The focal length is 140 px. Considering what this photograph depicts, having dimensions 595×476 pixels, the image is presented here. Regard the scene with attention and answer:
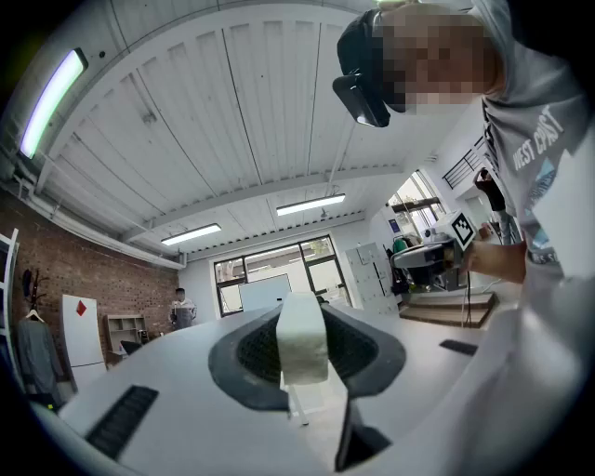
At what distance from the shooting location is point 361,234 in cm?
331.7

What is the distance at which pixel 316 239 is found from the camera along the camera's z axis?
3.387 m

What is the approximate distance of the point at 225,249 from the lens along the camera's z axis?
10.498ft

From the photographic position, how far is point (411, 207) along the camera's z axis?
9.624 ft

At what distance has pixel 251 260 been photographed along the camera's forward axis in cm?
330.9

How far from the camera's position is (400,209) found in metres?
3.036

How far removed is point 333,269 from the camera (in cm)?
316.6

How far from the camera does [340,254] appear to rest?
10.521 feet
